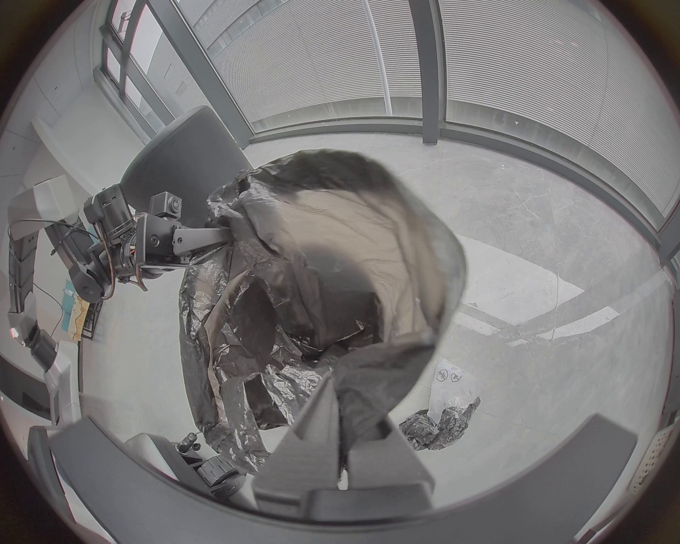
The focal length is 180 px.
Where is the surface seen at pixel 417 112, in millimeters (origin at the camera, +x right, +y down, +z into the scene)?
(340, -713, 617)

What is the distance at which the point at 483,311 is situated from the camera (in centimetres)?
32.1

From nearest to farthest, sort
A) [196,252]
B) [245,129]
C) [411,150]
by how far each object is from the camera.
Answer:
[196,252] → [411,150] → [245,129]

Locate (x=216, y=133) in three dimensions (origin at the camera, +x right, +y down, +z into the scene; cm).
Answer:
(-27.9, -31.4, 30.2)

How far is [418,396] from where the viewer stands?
0.301 metres

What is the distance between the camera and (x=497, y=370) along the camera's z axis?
26.4 cm

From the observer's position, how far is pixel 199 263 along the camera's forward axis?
0.163 m

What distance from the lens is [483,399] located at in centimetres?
25.0

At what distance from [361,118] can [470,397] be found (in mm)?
1144

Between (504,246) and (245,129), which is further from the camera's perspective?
(245,129)

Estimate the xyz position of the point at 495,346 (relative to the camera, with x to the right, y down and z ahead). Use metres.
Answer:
(0.309, 0.146, 0.284)

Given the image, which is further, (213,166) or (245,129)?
(245,129)

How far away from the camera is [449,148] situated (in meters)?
0.558

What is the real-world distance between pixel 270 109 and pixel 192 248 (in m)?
1.372

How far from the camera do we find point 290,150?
91.5 cm

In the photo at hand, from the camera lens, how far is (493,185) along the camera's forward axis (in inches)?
17.08

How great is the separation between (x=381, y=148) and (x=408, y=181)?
0.259m

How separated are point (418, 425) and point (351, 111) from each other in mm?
1213

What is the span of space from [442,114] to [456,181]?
1.161 feet

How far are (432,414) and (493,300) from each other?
0.261 m

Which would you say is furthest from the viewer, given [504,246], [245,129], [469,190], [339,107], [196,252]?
[245,129]

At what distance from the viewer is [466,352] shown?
0.303 metres

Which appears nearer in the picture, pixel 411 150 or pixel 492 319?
pixel 492 319
